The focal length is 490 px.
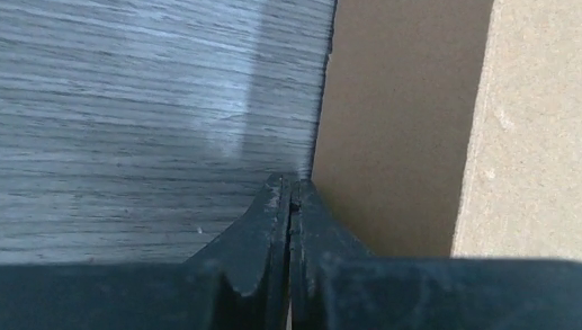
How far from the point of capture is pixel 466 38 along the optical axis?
10.7cm

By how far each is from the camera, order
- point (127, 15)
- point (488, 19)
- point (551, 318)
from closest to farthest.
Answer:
1. point (551, 318)
2. point (488, 19)
3. point (127, 15)

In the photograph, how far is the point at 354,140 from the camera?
0.454 ft

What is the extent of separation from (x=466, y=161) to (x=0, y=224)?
0.366 ft

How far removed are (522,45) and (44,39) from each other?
0.376 feet

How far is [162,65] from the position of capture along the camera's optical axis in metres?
0.130

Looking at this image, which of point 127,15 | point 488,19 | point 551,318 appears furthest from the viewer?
point 127,15

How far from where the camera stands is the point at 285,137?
0.497 feet

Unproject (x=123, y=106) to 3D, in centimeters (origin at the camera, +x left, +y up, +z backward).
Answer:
(4.4, 1.6, -12.8)

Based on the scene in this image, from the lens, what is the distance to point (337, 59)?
14.7 cm

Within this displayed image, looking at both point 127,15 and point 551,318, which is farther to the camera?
point 127,15

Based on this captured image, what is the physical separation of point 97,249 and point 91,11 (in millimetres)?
62

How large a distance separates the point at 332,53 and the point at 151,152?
0.203ft

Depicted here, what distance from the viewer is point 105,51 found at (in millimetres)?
123

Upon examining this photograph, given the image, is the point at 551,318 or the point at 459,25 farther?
the point at 459,25

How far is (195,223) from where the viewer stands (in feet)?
0.469

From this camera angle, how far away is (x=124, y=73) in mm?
126

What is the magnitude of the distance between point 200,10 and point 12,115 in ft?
0.179

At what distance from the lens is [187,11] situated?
131mm

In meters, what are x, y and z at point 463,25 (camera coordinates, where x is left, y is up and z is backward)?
(-0.039, 0.032, -0.108)

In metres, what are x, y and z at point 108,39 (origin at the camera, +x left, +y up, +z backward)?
(0.047, 0.032, -0.123)

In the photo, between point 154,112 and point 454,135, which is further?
point 154,112

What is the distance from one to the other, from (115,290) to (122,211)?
10.5cm
